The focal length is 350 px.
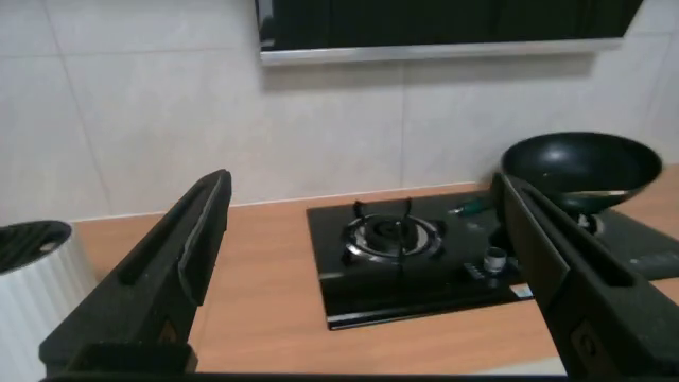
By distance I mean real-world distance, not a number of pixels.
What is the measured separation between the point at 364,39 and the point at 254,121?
33.3 centimetres

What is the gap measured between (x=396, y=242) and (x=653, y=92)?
0.990 meters

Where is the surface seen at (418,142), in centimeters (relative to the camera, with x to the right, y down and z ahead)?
(22.8, -13.9, 98.7)

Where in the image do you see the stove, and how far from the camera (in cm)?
(425,281), 63.4 cm

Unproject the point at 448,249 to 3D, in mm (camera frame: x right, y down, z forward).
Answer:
(230, 123, 724)

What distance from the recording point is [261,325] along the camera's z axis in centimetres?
54.1

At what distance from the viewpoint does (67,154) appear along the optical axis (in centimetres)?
82.8

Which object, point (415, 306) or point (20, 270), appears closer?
point (20, 270)

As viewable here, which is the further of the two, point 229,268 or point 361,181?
point 361,181

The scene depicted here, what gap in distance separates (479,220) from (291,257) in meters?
0.457

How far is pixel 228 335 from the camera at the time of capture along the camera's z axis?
522mm

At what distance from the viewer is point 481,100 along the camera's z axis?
0.963 metres

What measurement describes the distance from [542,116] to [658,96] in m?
0.389

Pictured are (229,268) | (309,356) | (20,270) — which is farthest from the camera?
(229,268)

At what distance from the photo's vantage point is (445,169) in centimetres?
104.3

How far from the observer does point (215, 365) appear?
474 millimetres

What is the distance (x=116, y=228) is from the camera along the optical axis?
2.735 feet

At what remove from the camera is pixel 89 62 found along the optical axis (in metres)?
0.755
